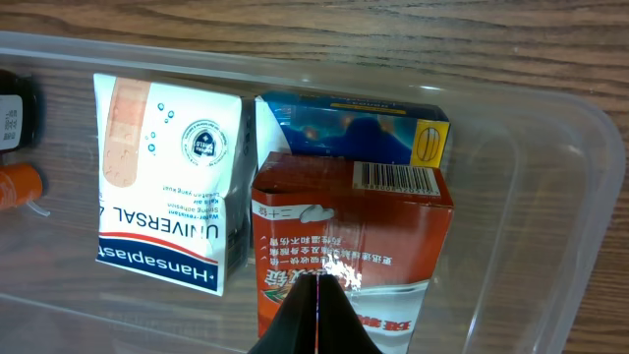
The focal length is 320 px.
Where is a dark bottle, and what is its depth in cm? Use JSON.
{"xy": [18, 99], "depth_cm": 19.7}
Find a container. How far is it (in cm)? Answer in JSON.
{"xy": [536, 165], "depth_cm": 17.0}
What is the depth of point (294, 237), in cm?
12.1
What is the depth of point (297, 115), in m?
0.14
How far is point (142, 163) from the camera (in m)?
0.16
